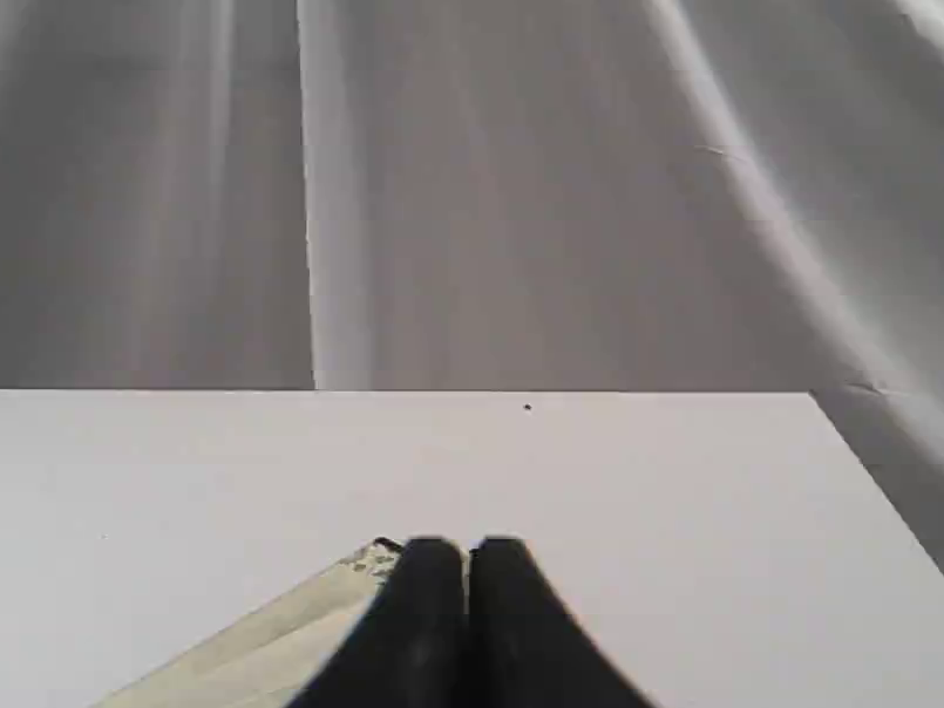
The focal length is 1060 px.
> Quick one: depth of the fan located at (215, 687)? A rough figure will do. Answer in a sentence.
The fan located at (215, 687) sits about 0.43 m away.
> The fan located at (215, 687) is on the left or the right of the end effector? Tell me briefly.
Hmm, left.
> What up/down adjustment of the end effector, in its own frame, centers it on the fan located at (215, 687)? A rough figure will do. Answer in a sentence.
Shift 0.20 m down to line up.
